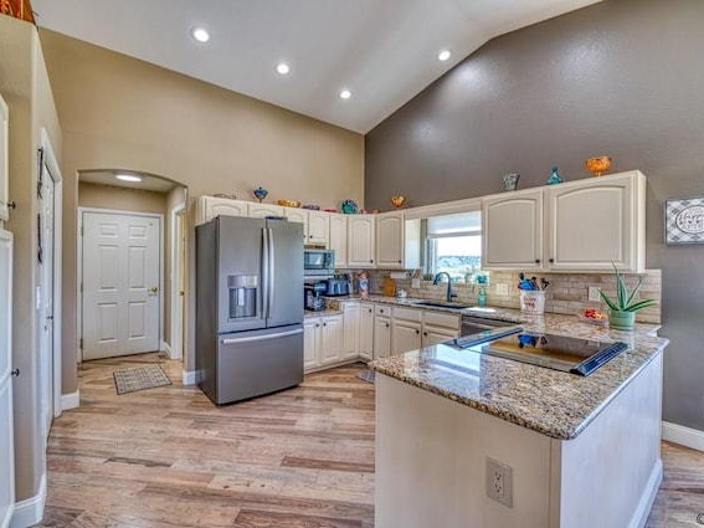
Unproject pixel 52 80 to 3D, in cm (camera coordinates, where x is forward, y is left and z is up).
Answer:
(297, 264, 162)

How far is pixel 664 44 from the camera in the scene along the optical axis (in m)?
2.60

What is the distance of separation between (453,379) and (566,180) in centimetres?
270

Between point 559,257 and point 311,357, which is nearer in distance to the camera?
point 559,257

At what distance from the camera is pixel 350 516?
1.81 metres

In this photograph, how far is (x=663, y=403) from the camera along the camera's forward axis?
2645mm

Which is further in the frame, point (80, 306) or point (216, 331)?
point (80, 306)

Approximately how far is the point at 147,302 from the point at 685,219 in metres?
6.04

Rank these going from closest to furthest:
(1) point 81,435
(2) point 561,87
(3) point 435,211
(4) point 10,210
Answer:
1. (4) point 10,210
2. (1) point 81,435
3. (2) point 561,87
4. (3) point 435,211

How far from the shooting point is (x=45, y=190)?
7.77 ft

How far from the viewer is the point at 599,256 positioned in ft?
8.54

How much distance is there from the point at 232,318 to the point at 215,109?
240 cm

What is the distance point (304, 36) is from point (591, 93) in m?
2.67

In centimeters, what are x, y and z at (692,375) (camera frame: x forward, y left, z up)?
(252, -254, -83)

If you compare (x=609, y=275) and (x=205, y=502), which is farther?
(x=609, y=275)

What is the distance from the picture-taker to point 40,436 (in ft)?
6.06

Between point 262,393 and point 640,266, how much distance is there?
3391mm

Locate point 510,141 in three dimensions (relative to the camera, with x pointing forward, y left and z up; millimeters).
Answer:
(3517, -1657, 1281)

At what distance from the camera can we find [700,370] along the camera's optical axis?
248 centimetres

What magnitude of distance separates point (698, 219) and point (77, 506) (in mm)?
4411

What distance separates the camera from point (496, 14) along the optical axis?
128 inches

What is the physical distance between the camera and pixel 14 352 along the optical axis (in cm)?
169

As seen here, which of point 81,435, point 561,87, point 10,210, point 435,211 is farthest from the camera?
point 435,211
